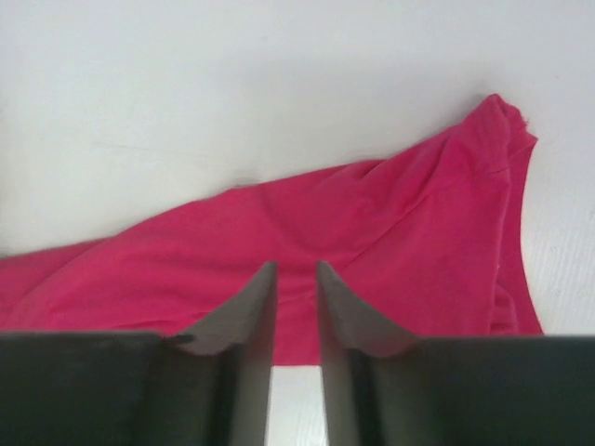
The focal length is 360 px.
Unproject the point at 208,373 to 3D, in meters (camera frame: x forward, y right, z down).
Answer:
(0.054, -0.014, 0.023)

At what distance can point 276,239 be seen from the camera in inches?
13.74

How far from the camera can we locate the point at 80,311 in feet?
1.312

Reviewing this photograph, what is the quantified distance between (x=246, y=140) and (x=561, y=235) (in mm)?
296

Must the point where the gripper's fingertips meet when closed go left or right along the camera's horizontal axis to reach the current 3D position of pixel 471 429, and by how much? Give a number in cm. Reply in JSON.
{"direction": "right", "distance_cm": 1.7}

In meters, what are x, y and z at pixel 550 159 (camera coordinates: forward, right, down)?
(0.303, 0.213, -0.054)

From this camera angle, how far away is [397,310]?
0.328 meters

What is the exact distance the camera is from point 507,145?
274 millimetres

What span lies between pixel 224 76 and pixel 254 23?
5.7 centimetres

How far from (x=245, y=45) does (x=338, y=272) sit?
0.238 m

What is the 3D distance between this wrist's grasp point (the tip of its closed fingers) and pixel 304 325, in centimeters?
22.2

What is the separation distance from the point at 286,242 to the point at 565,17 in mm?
303

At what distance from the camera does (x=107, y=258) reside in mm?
391

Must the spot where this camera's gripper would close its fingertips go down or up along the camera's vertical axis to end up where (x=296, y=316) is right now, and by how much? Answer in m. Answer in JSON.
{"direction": "down", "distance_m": 0.075}

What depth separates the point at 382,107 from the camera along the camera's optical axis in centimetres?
32.4

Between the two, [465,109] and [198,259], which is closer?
[465,109]

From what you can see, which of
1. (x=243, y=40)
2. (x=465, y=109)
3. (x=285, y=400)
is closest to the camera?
(x=465, y=109)

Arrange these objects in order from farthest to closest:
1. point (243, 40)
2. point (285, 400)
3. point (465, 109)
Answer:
point (285, 400) → point (243, 40) → point (465, 109)

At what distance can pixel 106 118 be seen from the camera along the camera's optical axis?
15.28 inches

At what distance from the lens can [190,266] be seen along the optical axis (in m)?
0.380

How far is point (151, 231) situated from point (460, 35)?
0.355 metres

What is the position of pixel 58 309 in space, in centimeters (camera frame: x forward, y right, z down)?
(40.2, -27.2, 9.9)

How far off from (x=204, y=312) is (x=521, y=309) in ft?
0.980

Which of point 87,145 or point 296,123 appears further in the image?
point 87,145

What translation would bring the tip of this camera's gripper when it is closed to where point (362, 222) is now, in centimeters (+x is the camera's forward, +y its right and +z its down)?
(17.7, 5.9, -1.8)

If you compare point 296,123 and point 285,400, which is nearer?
point 296,123

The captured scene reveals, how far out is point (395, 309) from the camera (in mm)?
328
